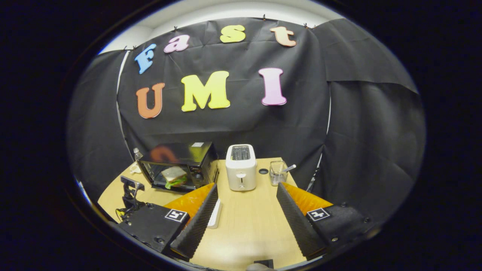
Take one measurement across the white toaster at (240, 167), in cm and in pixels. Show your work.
Actual size ~ 11.0 cm
Opposite edges: (226, 167), (255, 167)
Apparent size = 255 - 226 = 29 px
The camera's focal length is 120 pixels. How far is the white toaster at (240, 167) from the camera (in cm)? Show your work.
Distance from the camera = focal length * actual size / apparent size = 120 * 11.0 / 29 = 45.5 cm
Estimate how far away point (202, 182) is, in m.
0.41
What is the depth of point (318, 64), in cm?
60.0
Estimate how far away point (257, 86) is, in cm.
71.0
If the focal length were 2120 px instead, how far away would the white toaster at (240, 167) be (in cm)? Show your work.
Distance from the camera = focal length * actual size / apparent size = 2120 * 11.0 / 29 = 804.1 cm
